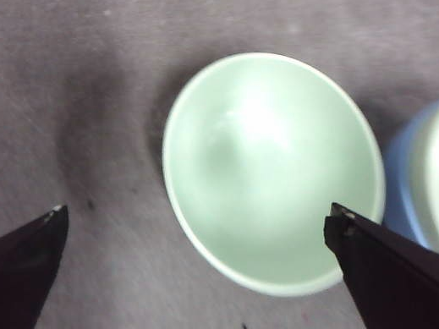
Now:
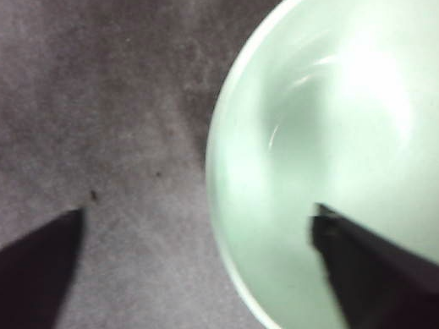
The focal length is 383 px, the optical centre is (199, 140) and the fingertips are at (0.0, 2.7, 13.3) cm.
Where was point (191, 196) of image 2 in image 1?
[157, 206]
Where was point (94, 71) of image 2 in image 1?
[93, 124]
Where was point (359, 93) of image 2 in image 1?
[255, 134]
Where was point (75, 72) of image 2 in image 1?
[81, 124]
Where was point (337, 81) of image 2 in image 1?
[241, 127]
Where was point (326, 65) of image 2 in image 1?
[232, 117]
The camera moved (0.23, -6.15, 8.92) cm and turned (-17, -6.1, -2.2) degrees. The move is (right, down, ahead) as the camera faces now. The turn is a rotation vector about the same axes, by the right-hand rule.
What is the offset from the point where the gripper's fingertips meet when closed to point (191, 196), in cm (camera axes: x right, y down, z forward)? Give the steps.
Match in image 1: (157, 206)
Lens distortion: small
With the camera's turn undone = (157, 206) rotated by (17, 6.1, 2.2) degrees = (198, 90)
Parallax in y = 90 - 196 = -106 px
Pixels from centre = 90 - 140 = -50 px
Depth = (focal length * move down - pixels from centre * move ahead) / parallax = (383 * (-6.15) - (-50) * 8.92) / (-106) = (-2355.45 - (-446)) / (-106) = -1909.45 / (-106) = 18.0 cm
Right of the camera = (x - centre x) * depth / focal length = (191 - 199) * 18.0 / 383 = -0.4 cm
Down from the camera = (y - centre y) * depth / focal length = (196 - 140) * 18.0 / 383 = 2.6 cm
From the fingertips = (right, down, depth) - fingertips = (-0.4, 2.6, 18.0) - (0.0, 2.7, 13.3) = (-0.4, -0.1, 4.7) cm
Between the fingers? no
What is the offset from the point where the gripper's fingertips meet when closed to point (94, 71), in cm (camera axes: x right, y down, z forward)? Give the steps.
Match in image 1: (93, 124)
Lens distortion: small
With the camera's turn undone = (93, 124) rotated by (17, 6.1, 2.2) degrees = (134, 3)
Parallax in y = 3 - 71 = -68 px
Pixels from centre = 3 - 140 = -137 px
Depth = (focal length * move down - pixels from centre * move ahead) / parallax = (383 * (-6.15) - (-137) * 8.92) / (-68) = (-2355.45 - (-1222.04)) / (-68) = -1133.41 / (-68) = 16.7 cm
Right of the camera = (x - centre x) * depth / focal length = (94 - 199) * 16.7 / 383 = -4.6 cm
Down from the camera = (y - centre y) * depth / focal length = (71 - 140) * 16.7 / 383 = -3.0 cm
From the fingertips = (right, down, depth) - fingertips = (-4.6, -3.0, 16.7) - (0.0, 2.7, 13.3) = (-4.6, -5.7, 3.4) cm
Between the fingers? no
